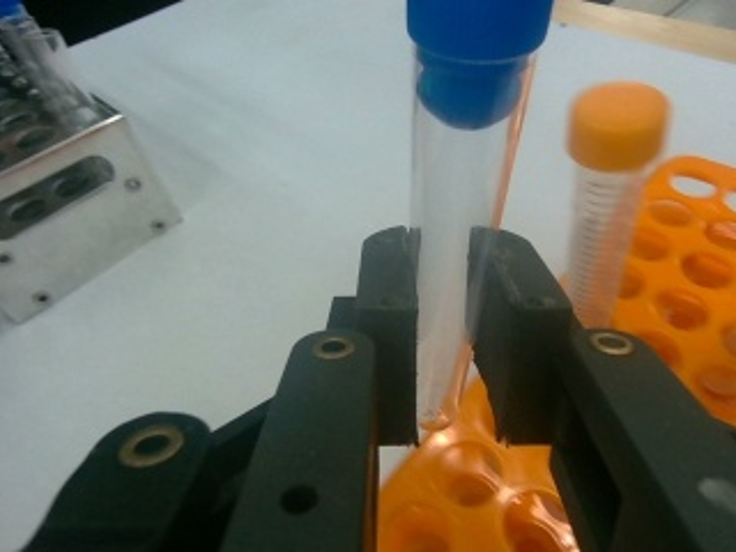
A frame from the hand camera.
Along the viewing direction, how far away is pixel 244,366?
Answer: 23.6 cm
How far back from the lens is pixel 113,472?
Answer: 5.6 cm
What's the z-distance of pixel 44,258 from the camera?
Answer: 26.8 cm
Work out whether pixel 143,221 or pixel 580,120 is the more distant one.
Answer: pixel 143,221
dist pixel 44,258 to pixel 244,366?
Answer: 12.4 cm
